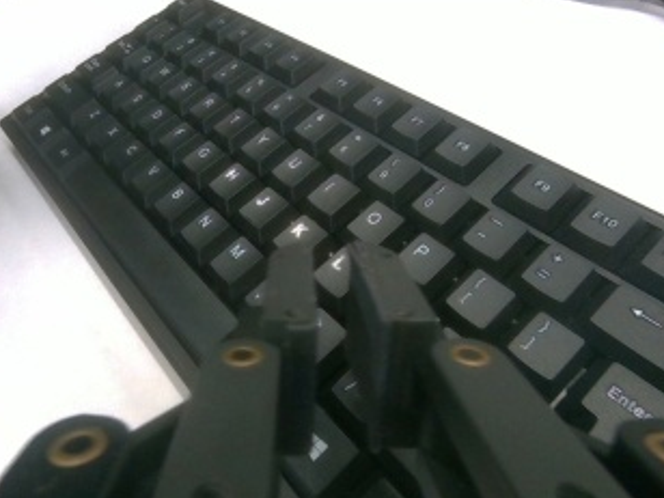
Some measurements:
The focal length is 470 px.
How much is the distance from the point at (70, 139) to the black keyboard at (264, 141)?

Roughly 9.5 cm.

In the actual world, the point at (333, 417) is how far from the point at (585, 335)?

Roughly 6.7 cm.

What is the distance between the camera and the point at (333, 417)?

Roughly 12.2 cm.

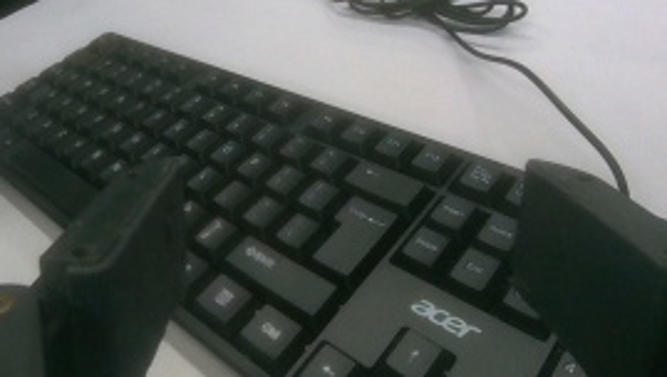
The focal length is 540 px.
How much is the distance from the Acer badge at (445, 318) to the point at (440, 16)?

Roughly 23.1 cm.

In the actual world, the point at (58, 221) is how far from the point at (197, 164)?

Roughly 7.0 cm.

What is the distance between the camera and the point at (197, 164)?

Roughly 25.3 cm.

